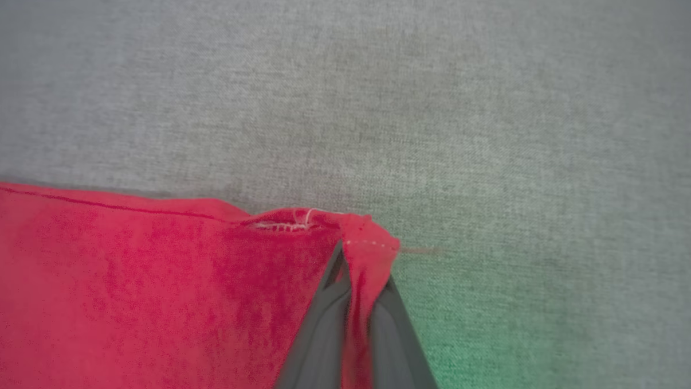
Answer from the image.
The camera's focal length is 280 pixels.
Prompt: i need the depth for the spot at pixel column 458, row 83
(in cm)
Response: about 13.4 cm

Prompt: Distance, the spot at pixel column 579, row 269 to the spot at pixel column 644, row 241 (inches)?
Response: about 1.5 in

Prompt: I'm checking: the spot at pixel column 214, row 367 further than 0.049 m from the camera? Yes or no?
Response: yes

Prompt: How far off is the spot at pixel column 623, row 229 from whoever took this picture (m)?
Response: about 0.119 m

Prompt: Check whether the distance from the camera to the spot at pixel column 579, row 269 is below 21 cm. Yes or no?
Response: yes

